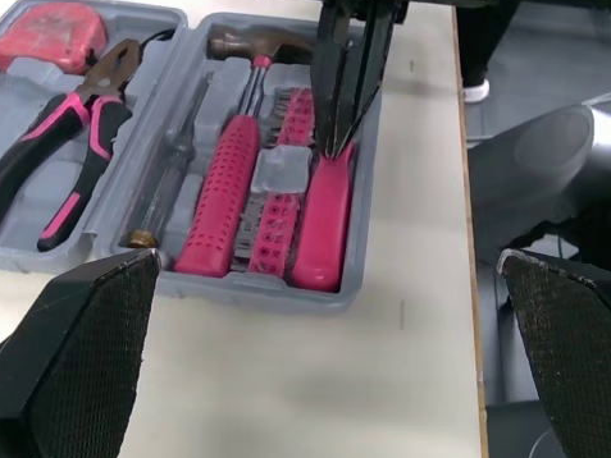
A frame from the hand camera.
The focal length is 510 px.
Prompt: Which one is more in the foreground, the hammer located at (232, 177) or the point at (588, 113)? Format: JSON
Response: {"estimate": "hammer located at (232, 177)"}

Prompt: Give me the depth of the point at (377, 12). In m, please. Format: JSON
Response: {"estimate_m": 0.227}

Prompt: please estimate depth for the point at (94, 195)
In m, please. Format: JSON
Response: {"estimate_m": 0.231}

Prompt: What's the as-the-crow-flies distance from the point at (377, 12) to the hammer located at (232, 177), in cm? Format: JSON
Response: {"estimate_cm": 10.0}

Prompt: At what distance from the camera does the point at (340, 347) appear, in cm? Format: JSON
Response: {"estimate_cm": 25.3}

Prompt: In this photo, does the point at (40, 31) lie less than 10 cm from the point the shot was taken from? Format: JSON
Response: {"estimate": false}

